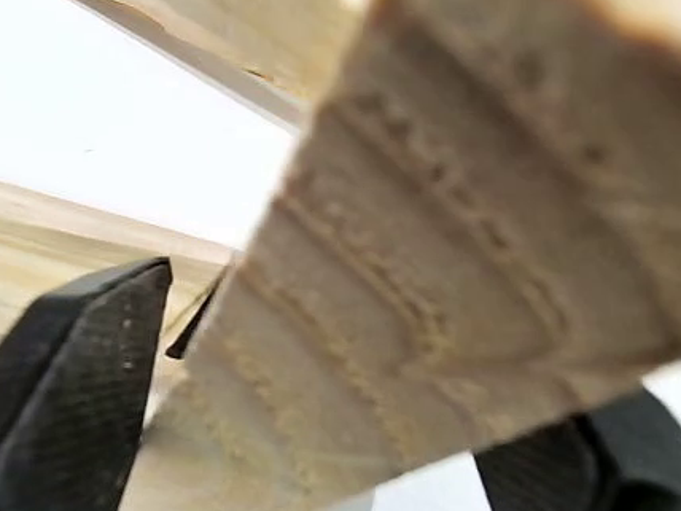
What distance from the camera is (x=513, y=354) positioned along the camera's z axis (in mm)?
53

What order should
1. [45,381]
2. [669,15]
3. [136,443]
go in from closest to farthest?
[669,15], [45,381], [136,443]

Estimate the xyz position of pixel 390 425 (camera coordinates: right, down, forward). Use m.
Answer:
(0.006, 0.022, 0.061)

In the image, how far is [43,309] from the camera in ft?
0.207

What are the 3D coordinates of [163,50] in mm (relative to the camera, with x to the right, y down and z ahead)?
(-91, -105, 248)

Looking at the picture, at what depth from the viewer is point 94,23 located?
0.806 feet

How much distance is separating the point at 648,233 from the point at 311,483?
5.7 cm

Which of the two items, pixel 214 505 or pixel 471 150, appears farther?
pixel 214 505

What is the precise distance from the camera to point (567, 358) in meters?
0.052

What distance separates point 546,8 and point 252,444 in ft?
0.217

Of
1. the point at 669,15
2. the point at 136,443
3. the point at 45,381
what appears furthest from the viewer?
the point at 136,443

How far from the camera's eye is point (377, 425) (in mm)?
62

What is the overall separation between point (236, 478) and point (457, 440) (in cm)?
4.0

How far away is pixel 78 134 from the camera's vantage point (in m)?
0.196

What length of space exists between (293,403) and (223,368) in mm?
11

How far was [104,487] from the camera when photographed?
0.066 meters

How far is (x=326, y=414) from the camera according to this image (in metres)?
0.064

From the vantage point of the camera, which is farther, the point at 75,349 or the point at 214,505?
the point at 214,505

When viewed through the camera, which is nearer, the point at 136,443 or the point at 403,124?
the point at 403,124

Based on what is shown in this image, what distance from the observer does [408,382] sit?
0.058 meters

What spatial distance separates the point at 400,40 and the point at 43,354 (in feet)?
0.172

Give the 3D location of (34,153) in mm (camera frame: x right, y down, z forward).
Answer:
(-115, -38, 181)
